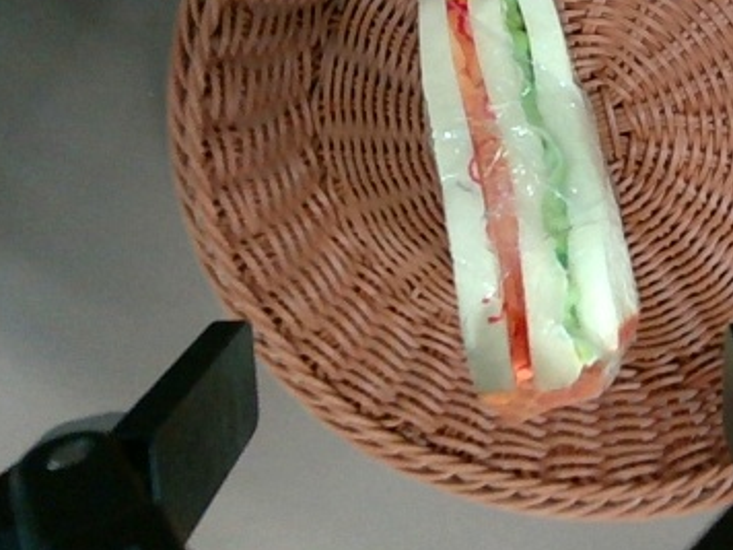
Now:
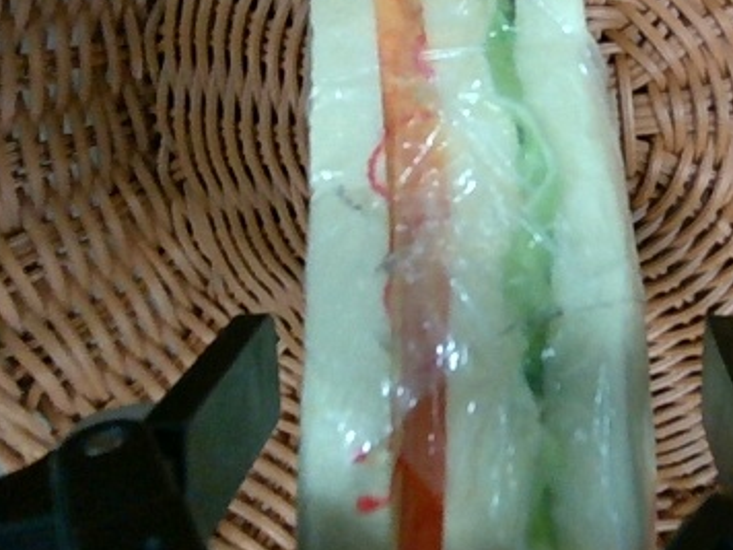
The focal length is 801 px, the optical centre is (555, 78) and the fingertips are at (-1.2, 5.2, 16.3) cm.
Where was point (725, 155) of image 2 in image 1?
[674, 139]
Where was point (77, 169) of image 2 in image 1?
[284, 194]
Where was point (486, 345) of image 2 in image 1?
[537, 246]
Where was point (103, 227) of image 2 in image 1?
[302, 227]
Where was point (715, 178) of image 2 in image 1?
[670, 153]
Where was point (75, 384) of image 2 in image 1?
[302, 321]
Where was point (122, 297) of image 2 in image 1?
[318, 269]
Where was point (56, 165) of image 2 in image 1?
[274, 193]
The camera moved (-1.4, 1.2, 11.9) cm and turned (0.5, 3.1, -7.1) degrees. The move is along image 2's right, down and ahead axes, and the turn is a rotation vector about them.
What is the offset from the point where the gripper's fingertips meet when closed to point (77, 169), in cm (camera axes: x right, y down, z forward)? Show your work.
Match in image 1: (284, 194)
Lens distortion: small
Without the rotation = (284, 194) rotated by (-0.5, -3.1, 7.1) degrees = (221, 166)
Shift in x = 221 − 77 = 144 px
Pixels from centre = 221 − 555 = -334 px
Depth = (focal length × move right − pixels from centre × move ahead) / shift = (801 × (-1.4) − (-334) × 11.9) / 144 = (-1121.4 − (-3974.6)) / 144 = 2853.2 / 144 = 19.8 cm
Right of the camera = (x − centre x) × depth / focal length = (77 − 555) × 19.8 / 801 = -11.8 cm
Down from the camera = (y − centre y) × depth / focal length = (169 − 78) × 19.8 / 801 = 2.2 cm
From the fingertips = (right, down, depth) − fingertips = (-11.8, 2.2, 19.8) − (-1.2, 5.2, 16.3) = (-10.6, -3.0, 3.5) cm
Would the fingertips close on that exact spot? no
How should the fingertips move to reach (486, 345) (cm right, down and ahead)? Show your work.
Match in image 1: (537, 246)
Lens distortion: small
Without the rotation = (537, 246) rotated by (-0.5, -3.1, 7.1) degrees = (472, 248)
Shift in y = 248 − 345 = -97 px
Pixels from centre = 248 − 78 = 170 px
Depth = (focal length × move down − pixels from centre × move ahead) / shift = (801 × 1.2 − 170 × 11.9) / (-97) = (961.2 − 2023) / (-97) = -1061.8 / (-97) = 10.9 cm
Right of the camera = (x − centre x) × depth / focal length = (486 − 555) × 10.9 / 801 = -0.9 cm
Down from the camera = (y − centre y) × depth / focal length = (345 − 78) × 10.9 / 801 = 3.6 cm
From the fingertips = (right, down, depth) − fingertips = (-0.9, 3.6, 10.9) − (-1.2, 5.2, 16.3) = (0.3, -1.6, -5.4) cm
Would the fingertips close on that exact spot? no
